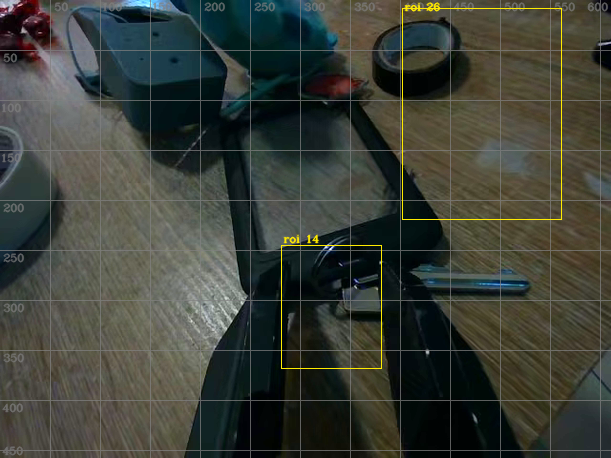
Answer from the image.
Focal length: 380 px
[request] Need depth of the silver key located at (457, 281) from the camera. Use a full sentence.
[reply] The silver key located at (457, 281) is at a depth of 11.8 centimeters.
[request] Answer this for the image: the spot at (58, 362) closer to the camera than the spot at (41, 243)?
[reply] yep
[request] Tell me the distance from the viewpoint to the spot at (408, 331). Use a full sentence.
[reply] The spot at (408, 331) lies at roughly 8.5 centimeters from the camera.
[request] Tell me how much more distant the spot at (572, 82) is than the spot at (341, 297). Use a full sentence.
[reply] Compared with the spot at (341, 297), the spot at (572, 82) is farther from the lens by 4.5 centimeters.
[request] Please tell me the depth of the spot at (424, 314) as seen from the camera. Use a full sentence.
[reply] The distance between the lens and the spot at (424, 314) is 8.2 centimeters.
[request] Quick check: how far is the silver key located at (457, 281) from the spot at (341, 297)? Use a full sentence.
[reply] Going straight from the silver key located at (457, 281) to the spot at (341, 297) covers 3.7 centimeters.
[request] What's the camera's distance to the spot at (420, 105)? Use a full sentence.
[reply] The distance from the camera to the spot at (420, 105) is 17.7 centimeters.
